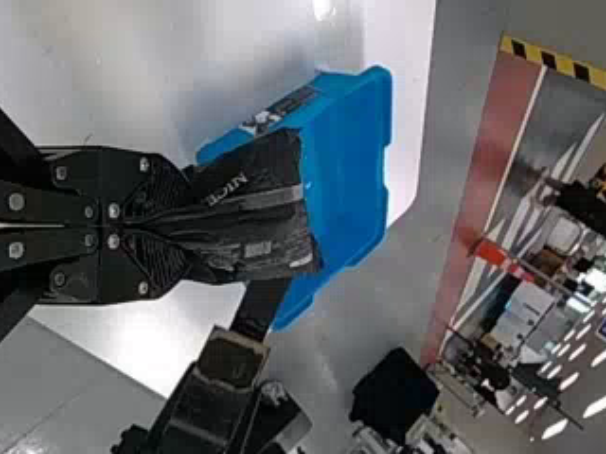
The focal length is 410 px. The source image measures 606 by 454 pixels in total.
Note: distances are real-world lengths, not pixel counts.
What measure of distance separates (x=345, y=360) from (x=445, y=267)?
1.54 metres

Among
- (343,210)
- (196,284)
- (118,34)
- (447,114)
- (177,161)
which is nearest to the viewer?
(118,34)

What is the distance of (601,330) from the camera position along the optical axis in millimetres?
3900

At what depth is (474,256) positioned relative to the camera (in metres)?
4.89

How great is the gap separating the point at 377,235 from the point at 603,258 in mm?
9632

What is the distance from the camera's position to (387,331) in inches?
160.72

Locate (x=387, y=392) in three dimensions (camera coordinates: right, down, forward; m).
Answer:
(0.900, 1.769, 4.322)

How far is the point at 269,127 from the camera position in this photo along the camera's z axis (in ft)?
1.27

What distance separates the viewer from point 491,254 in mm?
4613

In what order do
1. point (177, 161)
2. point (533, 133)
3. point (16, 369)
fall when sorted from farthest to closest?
point (533, 133), point (16, 369), point (177, 161)

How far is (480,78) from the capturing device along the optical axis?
8.125ft

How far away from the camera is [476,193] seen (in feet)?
12.15

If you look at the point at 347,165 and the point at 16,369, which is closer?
the point at 347,165

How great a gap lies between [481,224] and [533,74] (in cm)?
179.6

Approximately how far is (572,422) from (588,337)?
1912mm

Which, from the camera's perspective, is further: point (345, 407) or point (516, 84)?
point (345, 407)

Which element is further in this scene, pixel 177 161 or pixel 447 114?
pixel 447 114

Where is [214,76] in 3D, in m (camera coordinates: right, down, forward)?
(-0.081, -0.140, 0.381)

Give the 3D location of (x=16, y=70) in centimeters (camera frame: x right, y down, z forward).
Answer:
(-19.1, -10.4, 27.9)

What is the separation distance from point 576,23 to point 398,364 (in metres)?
3.67

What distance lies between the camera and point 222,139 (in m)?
0.42

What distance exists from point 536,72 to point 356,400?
12.610ft

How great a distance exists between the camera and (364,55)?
19.70 inches
